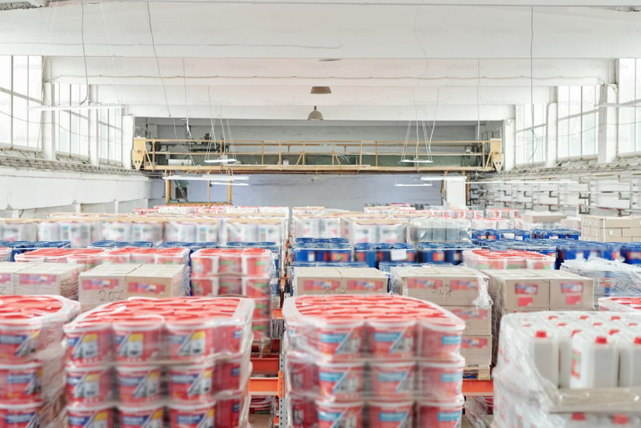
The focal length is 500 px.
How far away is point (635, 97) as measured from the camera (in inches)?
574

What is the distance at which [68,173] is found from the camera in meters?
15.9

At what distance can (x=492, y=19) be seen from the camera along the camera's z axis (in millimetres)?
10414

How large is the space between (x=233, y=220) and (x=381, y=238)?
3.09 m

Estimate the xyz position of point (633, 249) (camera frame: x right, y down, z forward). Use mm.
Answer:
(5016, 567, 8000)

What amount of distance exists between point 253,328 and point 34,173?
10.9 m

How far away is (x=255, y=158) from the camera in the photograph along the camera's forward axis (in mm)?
24438

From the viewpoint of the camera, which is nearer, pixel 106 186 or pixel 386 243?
pixel 386 243

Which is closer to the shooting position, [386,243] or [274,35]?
[386,243]

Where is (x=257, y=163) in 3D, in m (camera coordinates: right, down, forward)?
(-3.05, -2.48, 24.34)

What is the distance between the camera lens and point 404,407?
2908 millimetres

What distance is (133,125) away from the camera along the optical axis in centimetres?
2383

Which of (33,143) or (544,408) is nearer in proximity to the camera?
(544,408)

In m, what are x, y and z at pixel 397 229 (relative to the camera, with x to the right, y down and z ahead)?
(1.56, 0.32, 10.04)

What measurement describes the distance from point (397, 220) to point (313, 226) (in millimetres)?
1924

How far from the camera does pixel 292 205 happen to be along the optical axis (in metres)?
27.7

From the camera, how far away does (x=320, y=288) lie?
4871 millimetres

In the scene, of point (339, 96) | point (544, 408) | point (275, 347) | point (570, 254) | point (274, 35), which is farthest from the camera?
point (339, 96)

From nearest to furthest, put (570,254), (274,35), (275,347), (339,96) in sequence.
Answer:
(275,347)
(570,254)
(274,35)
(339,96)

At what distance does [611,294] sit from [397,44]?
690cm

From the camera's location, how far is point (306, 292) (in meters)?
4.85

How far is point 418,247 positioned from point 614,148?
10.8 m

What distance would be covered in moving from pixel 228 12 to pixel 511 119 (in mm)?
18105
